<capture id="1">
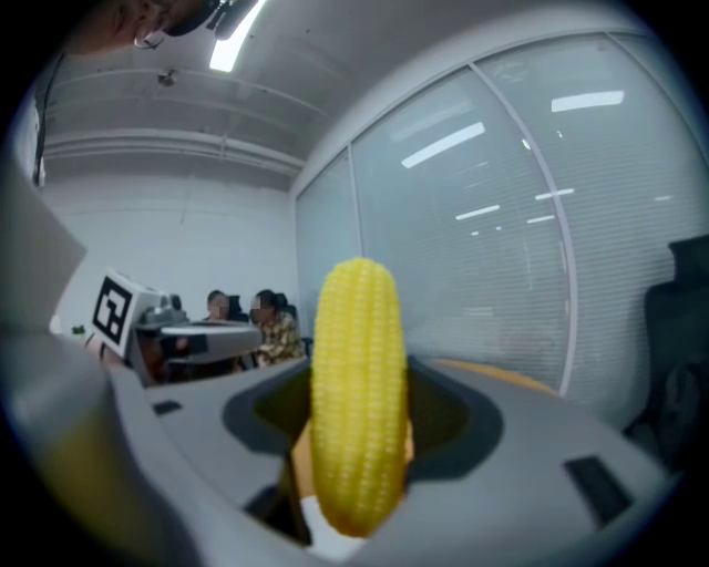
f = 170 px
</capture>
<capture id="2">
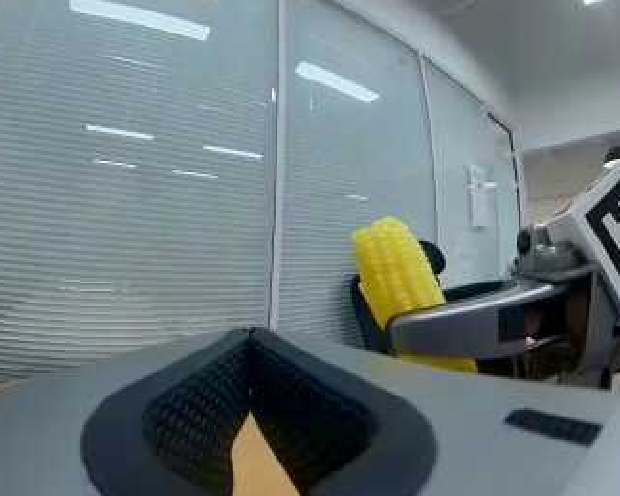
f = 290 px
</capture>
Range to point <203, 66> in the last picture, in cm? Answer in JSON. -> {"result_cm": 81.4}
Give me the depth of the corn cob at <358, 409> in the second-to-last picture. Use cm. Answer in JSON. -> {"result_cm": 7.4}
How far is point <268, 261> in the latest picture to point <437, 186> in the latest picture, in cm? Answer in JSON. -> {"result_cm": 119.0}
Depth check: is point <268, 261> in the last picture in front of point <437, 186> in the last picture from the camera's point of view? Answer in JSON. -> {"result": true}
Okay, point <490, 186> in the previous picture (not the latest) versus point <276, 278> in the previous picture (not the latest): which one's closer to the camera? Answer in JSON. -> {"result": "point <490, 186> in the previous picture (not the latest)"}
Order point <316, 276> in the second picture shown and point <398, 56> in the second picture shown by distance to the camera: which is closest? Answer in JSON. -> {"result": "point <316, 276> in the second picture shown"}
